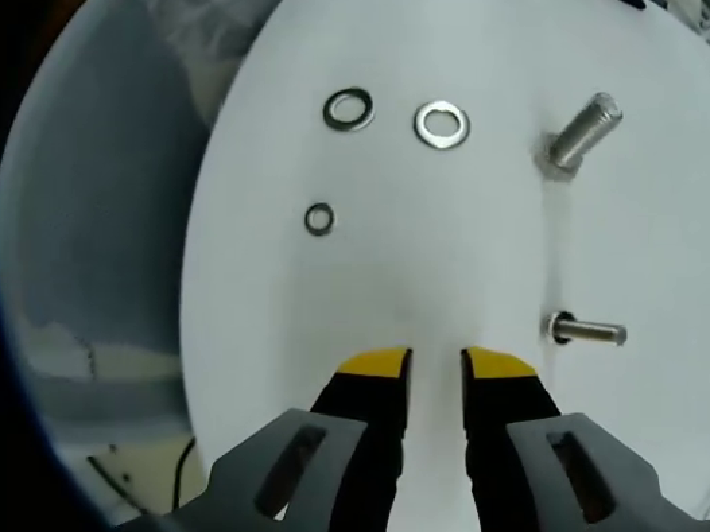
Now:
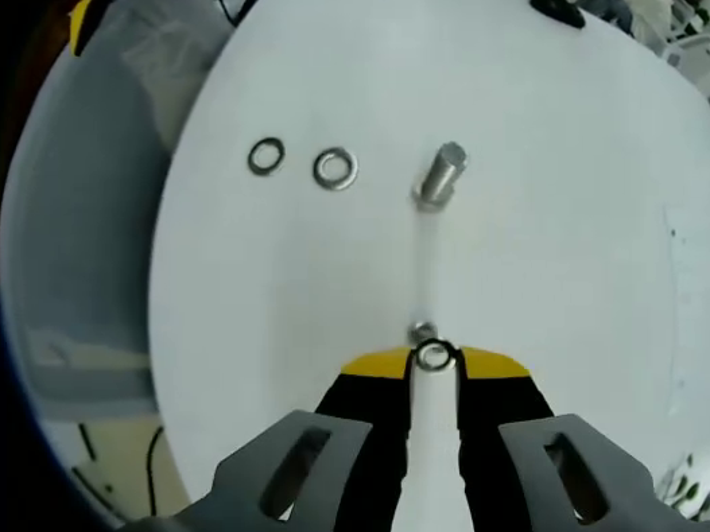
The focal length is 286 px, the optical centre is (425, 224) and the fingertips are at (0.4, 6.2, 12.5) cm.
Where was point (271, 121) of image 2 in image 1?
[349, 72]
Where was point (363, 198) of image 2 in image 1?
[477, 160]
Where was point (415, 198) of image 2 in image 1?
[542, 162]
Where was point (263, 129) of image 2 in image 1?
[340, 81]
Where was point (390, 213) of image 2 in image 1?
[511, 179]
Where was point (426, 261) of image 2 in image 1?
[558, 238]
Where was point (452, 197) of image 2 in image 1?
[581, 162]
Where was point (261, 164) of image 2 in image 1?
[341, 117]
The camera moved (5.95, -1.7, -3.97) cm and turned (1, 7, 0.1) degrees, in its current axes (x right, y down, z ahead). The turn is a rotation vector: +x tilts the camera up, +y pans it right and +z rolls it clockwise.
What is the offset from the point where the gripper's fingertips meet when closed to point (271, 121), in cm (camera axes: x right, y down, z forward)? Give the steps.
Same point in image 1: (349, 72)
Lens distortion: large, but it mostly cancels out here
With the camera's turn undone = (349, 72) rotated by (-1, -7, -0.1) degrees = (311, 72)
Parallax in y = 72 − 121 = -49 px
Pixels from centre = 72 − 224 = -152 px
Depth = (focal length × move down − pixels from centre × move ahead) / parallax = (286 × (-1.7) − (-152) × (-3.97)) / (-49) = (-486.2 − 603.44) / (-49) = -1089.64 / (-49) = 22.2 cm
Right of the camera ≈ -14.1 cm
Down from the camera ≈ -9.4 cm
From the fingertips = (right, down, depth) − fingertips = (-14.1, -9.4, 22.2) − (0.4, 6.2, 12.5) = (-14.5, -15.6, 9.7) cm
Would closing now pinch that exact spot? no
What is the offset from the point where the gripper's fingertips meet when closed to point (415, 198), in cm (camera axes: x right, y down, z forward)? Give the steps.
Same point in image 1: (542, 162)
Lens distortion: small
With the camera's turn undone = (542, 162) rotated by (-1, -7, -0.1) degrees = (503, 169)
Parallax in x = 503 − 415 = 88 px
Pixels from centre = 503 − 425 = 78 px
Depth = (focal length × move right − pixels from centre × move ahead) / parallax = (286 × 5.95 − 78 × (-3.97)) / 88 = (1701.7 − (-309.66)) / 88 = 2011.36 / 88 = 22.9 cm
Right of the camera = (x − centre x) × depth / focal length = (415 − 425) × 22.9 / 286 = -0.8 cm
Down from the camera = (y − centre y) × depth / focal length = (198 − 224) × 22.9 / 286 = -2.1 cm
From the fingertips = (right, down, depth) − fingertips = (-0.8, -2.1, 22.9) − (0.4, 6.2, 12.5) = (-1.2, -8.3, 10.4) cm
Would closing now pinch that exact spot? no
